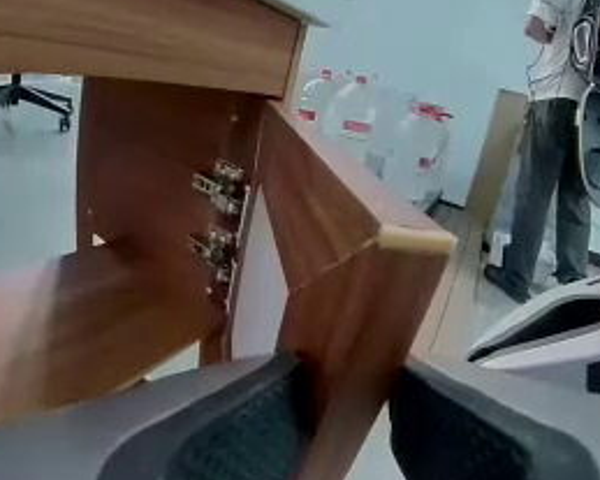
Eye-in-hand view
- What is the depth value of the spot at [459, 337]? [centimeters] No need to be exact. Leave out the unit.
= 101
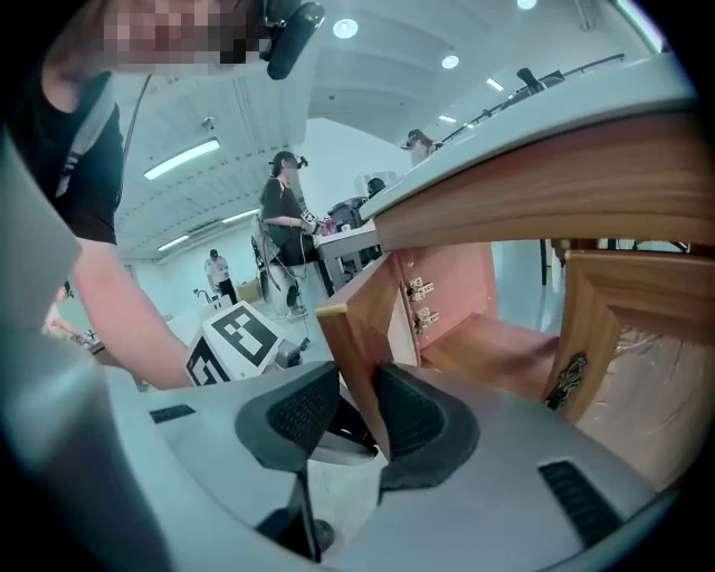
- What is the depth value of the cabinet located at [447, 325]? [centimeters] No need to be exact. Leave out the unit.
= 41
